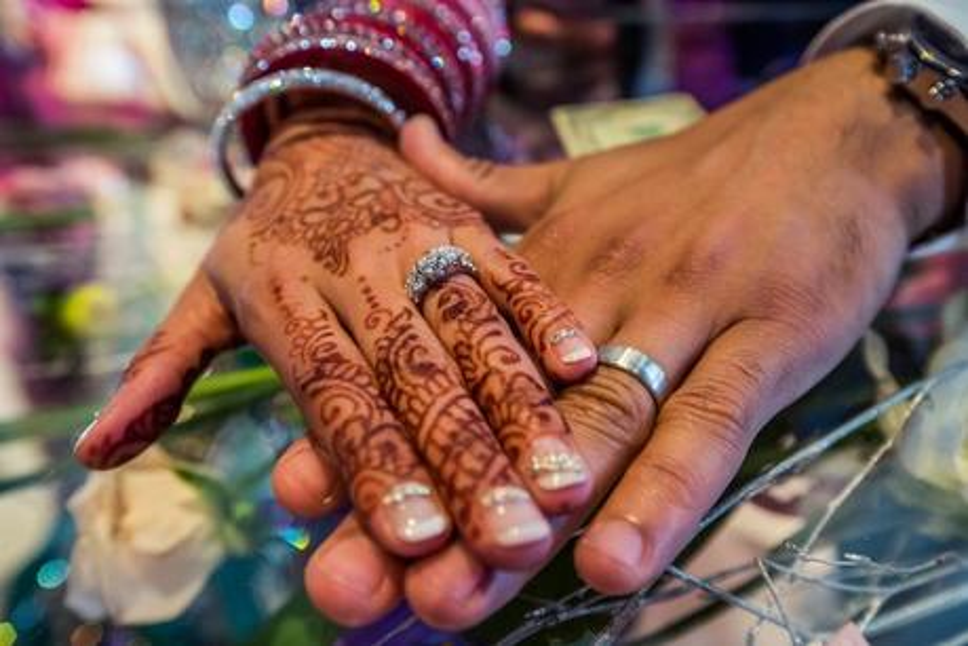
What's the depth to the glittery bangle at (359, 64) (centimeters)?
57.7 cm
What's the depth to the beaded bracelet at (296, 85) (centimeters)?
57.1 cm
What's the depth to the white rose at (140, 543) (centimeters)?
47.2 cm
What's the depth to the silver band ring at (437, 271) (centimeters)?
47.6 cm
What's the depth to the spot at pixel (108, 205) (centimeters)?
63.1 cm
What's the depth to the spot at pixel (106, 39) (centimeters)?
70.0 cm
